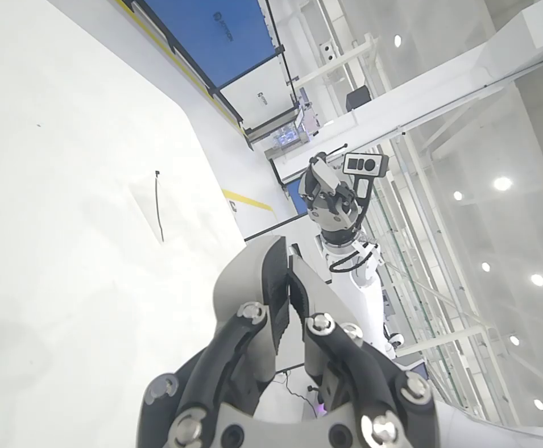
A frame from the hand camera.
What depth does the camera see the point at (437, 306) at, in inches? About 166 in.
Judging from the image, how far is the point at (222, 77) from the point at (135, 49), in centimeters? I'd say 84 cm.
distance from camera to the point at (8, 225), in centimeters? 21 cm or so.
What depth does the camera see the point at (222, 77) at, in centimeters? Roughly 225 cm from the viewpoint.
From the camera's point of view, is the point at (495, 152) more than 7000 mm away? no
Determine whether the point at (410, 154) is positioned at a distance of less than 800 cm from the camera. yes
